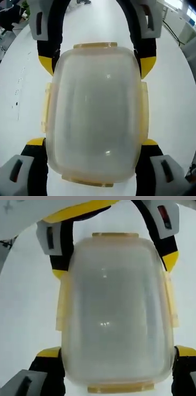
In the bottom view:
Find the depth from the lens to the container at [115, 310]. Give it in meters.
0.109 meters
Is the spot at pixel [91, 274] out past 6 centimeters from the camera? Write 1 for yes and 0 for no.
1
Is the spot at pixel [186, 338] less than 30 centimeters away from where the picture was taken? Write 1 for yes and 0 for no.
1
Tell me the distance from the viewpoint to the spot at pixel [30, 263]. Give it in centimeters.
23.0 centimeters
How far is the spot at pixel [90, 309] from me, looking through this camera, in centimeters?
11.3 centimeters
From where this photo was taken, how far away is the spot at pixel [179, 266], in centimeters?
18.5 centimeters
